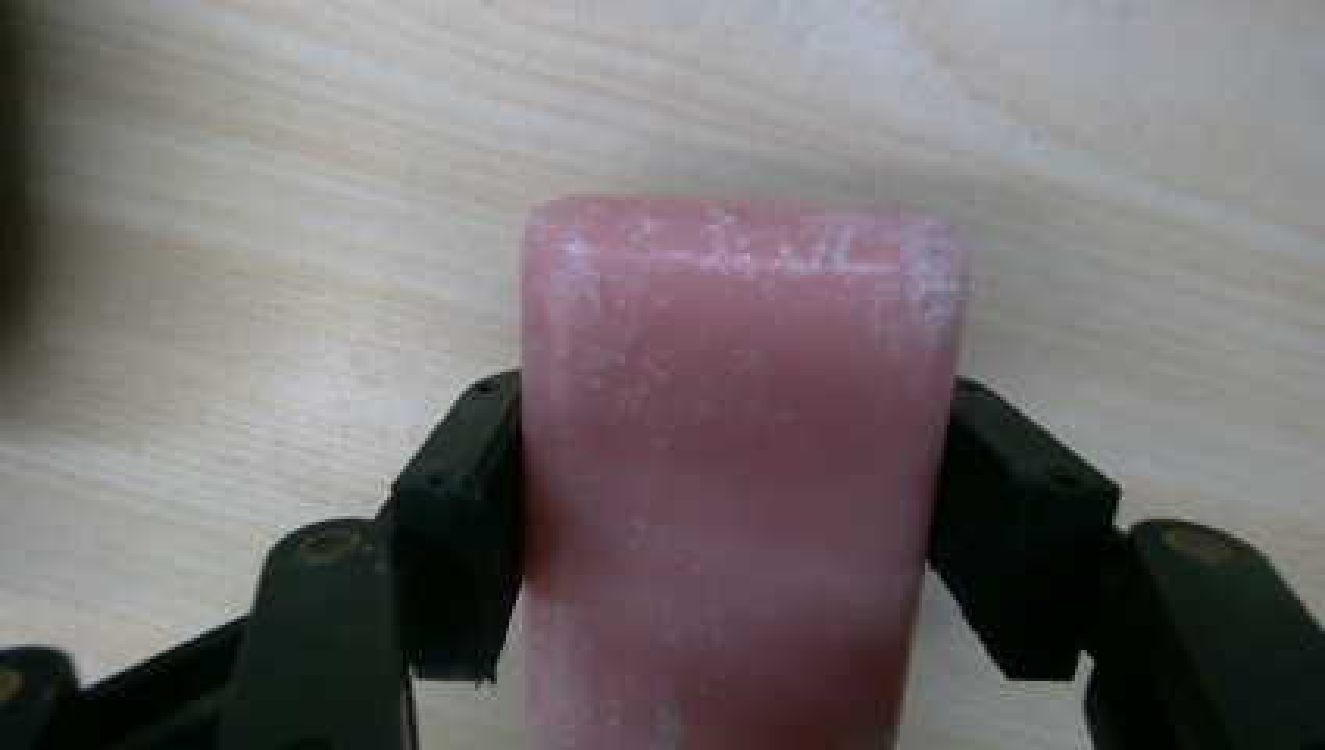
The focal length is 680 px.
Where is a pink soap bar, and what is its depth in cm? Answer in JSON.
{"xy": [742, 326], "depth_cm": 6.5}
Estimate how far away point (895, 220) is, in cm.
6.6
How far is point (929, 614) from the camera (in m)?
0.124
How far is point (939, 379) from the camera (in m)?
0.067
